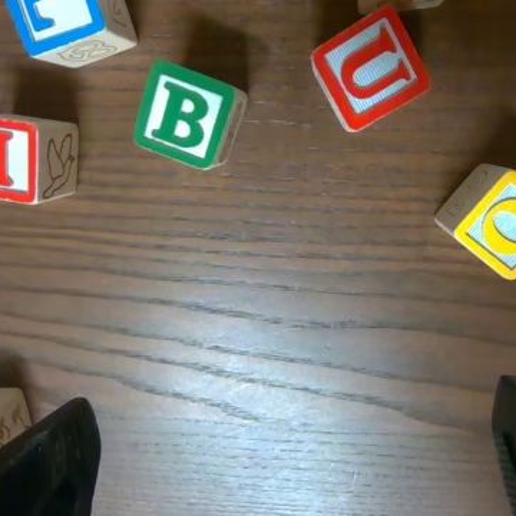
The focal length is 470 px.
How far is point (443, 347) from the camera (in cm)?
20.6
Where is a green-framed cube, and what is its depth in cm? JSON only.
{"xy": [191, 113], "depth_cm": 15.9}
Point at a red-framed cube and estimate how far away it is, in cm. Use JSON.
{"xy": [19, 149], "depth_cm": 16.6}
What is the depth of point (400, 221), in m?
0.193
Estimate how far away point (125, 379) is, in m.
0.223
